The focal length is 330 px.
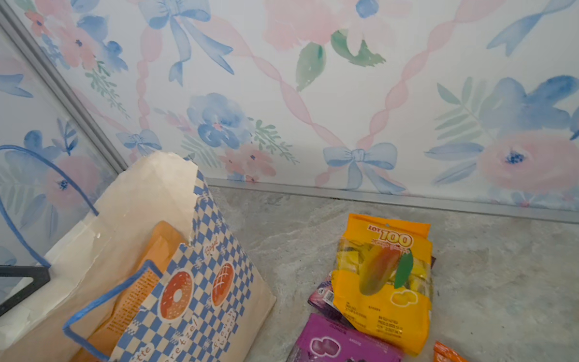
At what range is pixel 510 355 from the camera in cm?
43.2

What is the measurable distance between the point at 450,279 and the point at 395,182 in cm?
20.5

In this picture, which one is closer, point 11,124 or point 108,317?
point 108,317

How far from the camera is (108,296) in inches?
16.97

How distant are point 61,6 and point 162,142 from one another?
31.6cm

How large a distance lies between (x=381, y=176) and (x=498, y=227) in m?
0.217

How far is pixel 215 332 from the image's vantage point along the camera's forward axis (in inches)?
15.34

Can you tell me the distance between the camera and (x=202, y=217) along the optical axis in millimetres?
367

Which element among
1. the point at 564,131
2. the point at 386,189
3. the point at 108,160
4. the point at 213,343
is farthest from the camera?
the point at 108,160

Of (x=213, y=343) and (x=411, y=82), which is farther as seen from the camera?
(x=411, y=82)

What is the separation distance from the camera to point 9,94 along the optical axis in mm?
697

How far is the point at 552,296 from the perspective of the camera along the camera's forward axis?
0.469 metres

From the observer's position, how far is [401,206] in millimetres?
639

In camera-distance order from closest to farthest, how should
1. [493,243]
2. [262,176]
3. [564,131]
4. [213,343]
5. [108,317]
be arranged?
[213,343], [108,317], [564,131], [493,243], [262,176]

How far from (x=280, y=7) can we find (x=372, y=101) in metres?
0.204

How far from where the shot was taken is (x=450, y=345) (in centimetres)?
45.5

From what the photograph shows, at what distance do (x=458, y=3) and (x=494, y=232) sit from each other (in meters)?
0.344

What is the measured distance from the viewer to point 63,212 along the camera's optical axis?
0.814 metres

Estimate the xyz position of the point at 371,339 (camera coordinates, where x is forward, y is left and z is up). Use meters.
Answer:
(0.428, -0.109, -0.199)

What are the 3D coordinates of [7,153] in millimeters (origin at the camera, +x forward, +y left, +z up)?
(695, 615, 56)

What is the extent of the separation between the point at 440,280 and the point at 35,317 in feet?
1.803

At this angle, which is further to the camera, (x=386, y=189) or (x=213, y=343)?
(x=386, y=189)

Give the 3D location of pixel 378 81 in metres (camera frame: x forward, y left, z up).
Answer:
(0.532, -0.140, 0.148)
